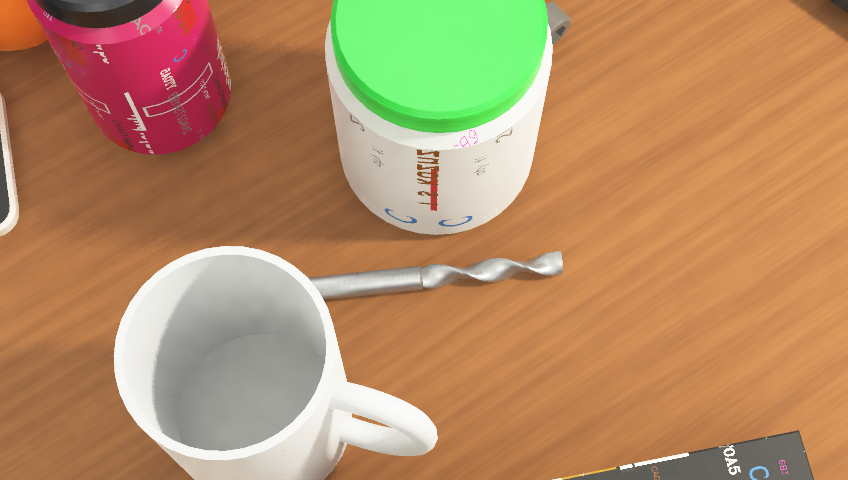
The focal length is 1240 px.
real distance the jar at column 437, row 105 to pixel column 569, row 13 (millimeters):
164
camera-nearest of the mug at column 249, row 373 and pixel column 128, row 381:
pixel column 128, row 381
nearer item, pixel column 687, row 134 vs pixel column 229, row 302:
pixel column 229, row 302
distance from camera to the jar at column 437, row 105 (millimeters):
427
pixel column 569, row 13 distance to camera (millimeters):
567
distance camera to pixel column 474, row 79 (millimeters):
430
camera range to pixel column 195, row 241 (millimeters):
528
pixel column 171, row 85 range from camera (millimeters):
487
